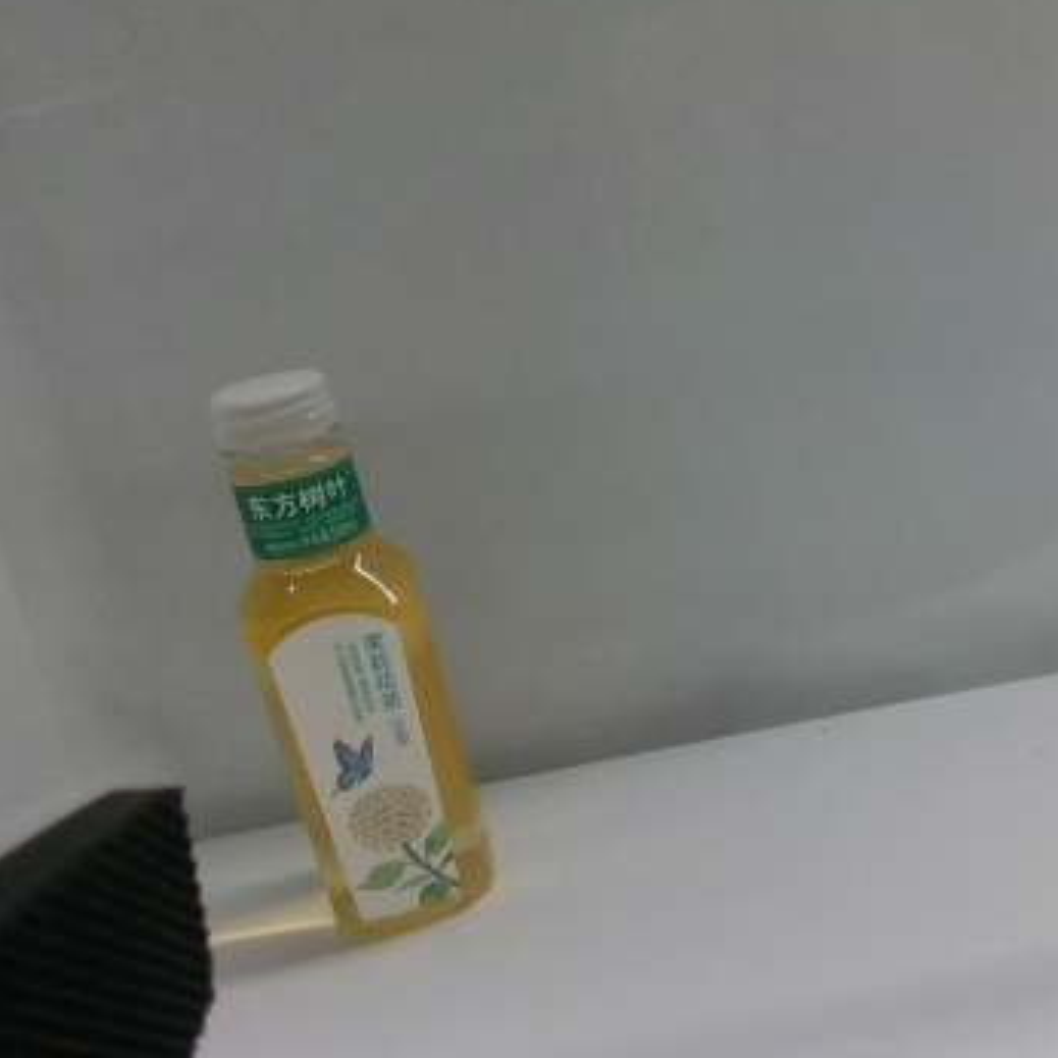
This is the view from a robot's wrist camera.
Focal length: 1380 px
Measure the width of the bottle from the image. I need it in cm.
6.1
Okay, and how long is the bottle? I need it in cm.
21.4
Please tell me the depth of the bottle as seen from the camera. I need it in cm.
48.5
